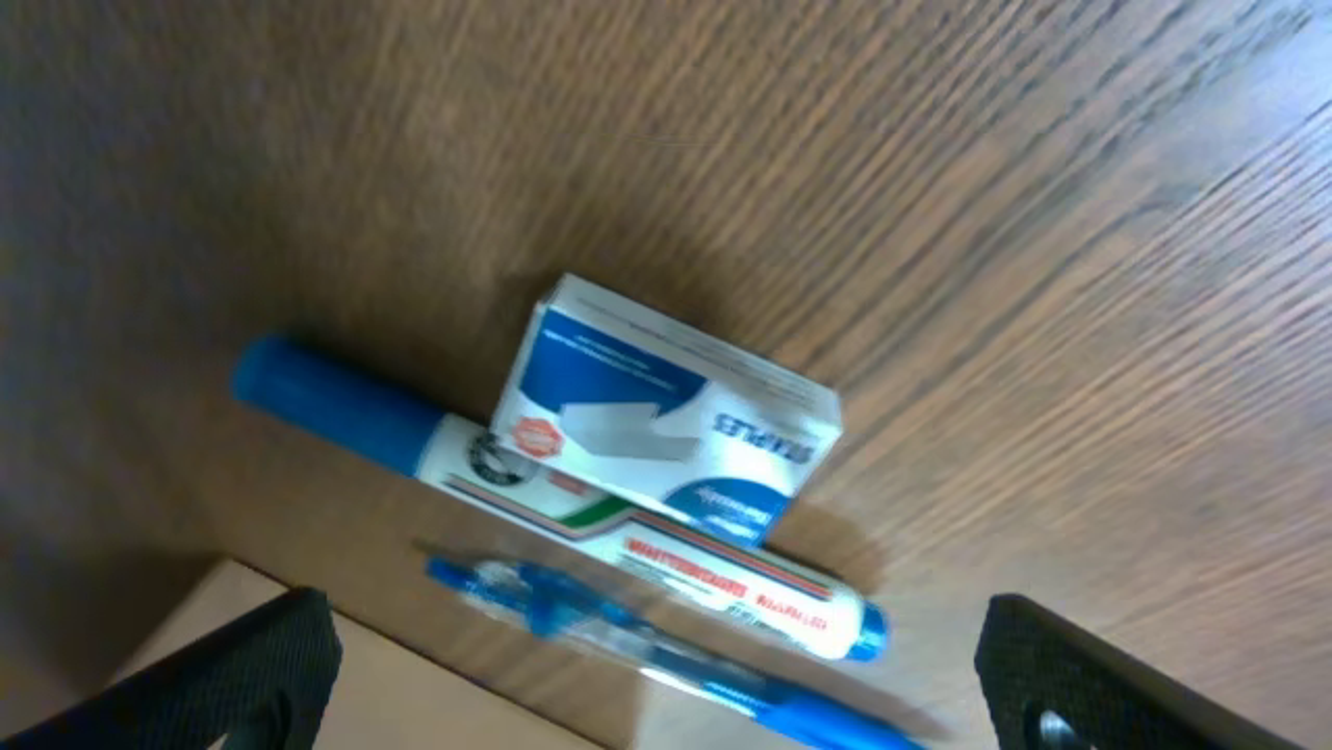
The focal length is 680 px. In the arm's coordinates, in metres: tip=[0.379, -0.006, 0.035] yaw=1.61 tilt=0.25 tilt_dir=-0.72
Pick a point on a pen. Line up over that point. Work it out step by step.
Pen: at (525, 592)
Where the gripper would land: (688, 481)
Offset right in the picture ≈ -0.040 m
Offset up in the picture ≈ -0.051 m
Picture right, in the arm's axes = (cos(yaw), sin(yaw)) = (cos(1.61), sin(1.61)) = (-0.039, 0.999)
Picture up, in the arm's axes = (-sin(yaw), cos(yaw)) = (-0.999, -0.039)
Move = offset right × picture right + offset up × picture up = -0.040 × (-0.039, 0.999) + (-0.051) × (-0.999, -0.039) = (0.053, -0.038) m
Target = tip + move = (0.379, -0.006) + (0.053, -0.038) = (0.432, -0.044) m
Length of the move = √(0.053² + (-0.038)²) = 0.065 m
Lined up already (within 0.02 m)? 0.065 ≥ 0.02, so no
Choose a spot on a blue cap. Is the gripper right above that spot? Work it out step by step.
Blue cap: at (871, 644)
Where the gripper would land: (688, 481)
Offset right in the picture ≈ 0.038 m
Offset up in the picture ≈ -0.043 m
Picture right, in the arm's axes = (cos(yaw), sin(yaw)) = (cos(1.61), sin(1.61)) = (-0.039, 0.999)
Picture up, in the arm's axes = (-sin(yaw), cos(yaw)) = (-0.999, -0.039)
Move = offset right × picture right + offset up × picture up = 0.038 × (-0.039, 0.999) + (-0.043) × (-0.999, -0.039) = (0.041, 0.040) m
Target = tip + move = (0.379, -0.006) + (0.041, 0.040) = (0.420, 0.034) m
Length of the move = √(0.041² + 0.040²) = 0.057 m
Lined up (within 0.02 m)? 0.057 ≥ 0.02, so no
